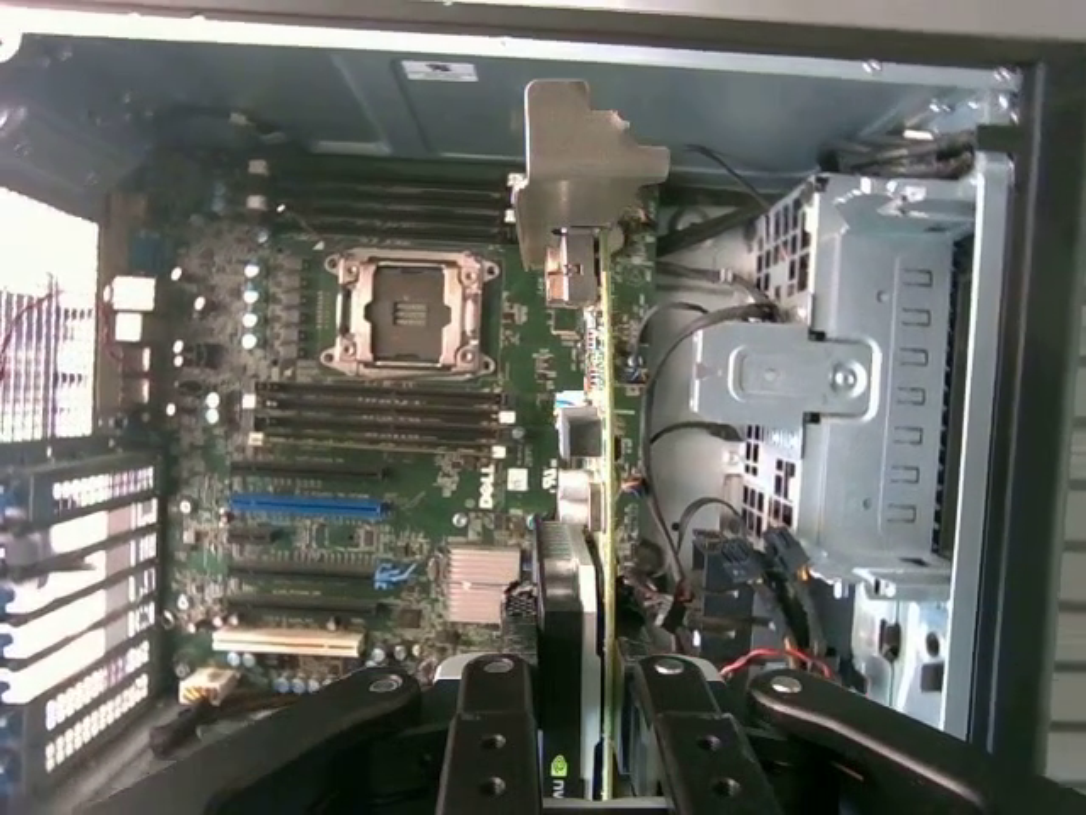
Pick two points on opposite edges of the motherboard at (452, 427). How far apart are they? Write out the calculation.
True size ≈ 28.1 cm
Endpoints: (165, 427), (637, 427)
Apparent size = 637 - 165 = 472 px
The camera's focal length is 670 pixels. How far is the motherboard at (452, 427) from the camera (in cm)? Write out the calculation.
Depth = focal length × true size / apparent size = 670 × 28.1 / 472 = 39.9 cm
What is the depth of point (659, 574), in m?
0.41
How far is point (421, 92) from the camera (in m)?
0.31
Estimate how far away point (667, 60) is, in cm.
24.8
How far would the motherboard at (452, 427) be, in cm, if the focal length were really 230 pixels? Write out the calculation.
Depth = focal length × true size / apparent size = 230 × 28.1 / 472 = 13.7 cm
